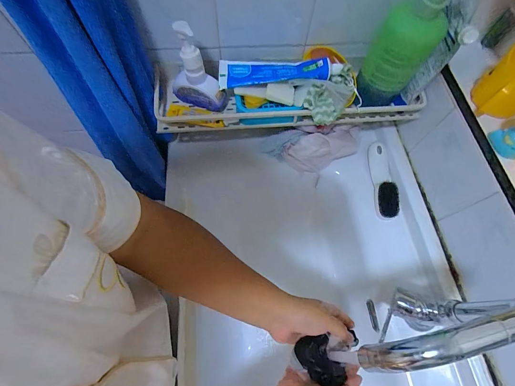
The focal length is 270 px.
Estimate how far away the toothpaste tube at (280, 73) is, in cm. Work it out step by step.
Endpoints: (218, 75), (339, 71)
Actual span ~ 20.7 cm
Apparent span = sqrt((339 - 218)**2 + (75 - 71)**2) = 121 px
Depth = focal length * actual span / apparent span = 270 * 20.7 / 121 = 46.2 cm
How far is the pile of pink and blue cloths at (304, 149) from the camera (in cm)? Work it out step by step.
Endpoints: (260, 146), (359, 144)
Actual span ~ 20.1 cm
Apparent span = sqrt((359 - 260)**2 + (146 - 144)**2) = 99 px
Depth = focal length * actual span / apparent span = 270 * 20.1 / 99 = 54.8 cm
